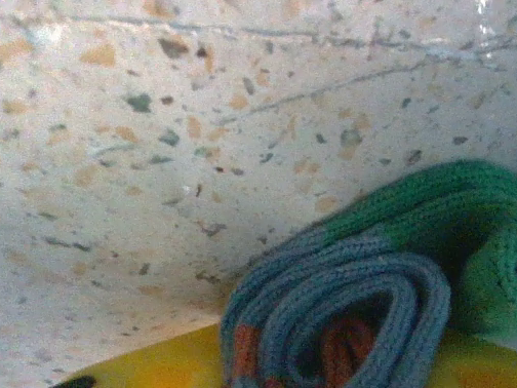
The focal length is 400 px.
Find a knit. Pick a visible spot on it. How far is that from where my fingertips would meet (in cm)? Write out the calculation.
Where the fingertips would meet: pixel (324, 337), depth ~ 9.3 cm
Knit: pixel (358, 270), depth ~ 6.9 cm
Forward = object depth - fingertip depth = 6.9 - 9.3 = -2.4 cm
Right of the fingertips ~ 0.6 cm
Down from the fingertips ~ -2.0 cm
Total distance = sqrt(forward**2 + right**2 + down**2) = sqrt((-2.4)**2 + 0.6**2 + (-2.0)**2) = 3.2 cm
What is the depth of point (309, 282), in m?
0.07
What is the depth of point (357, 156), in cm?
6.6
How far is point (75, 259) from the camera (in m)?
0.06
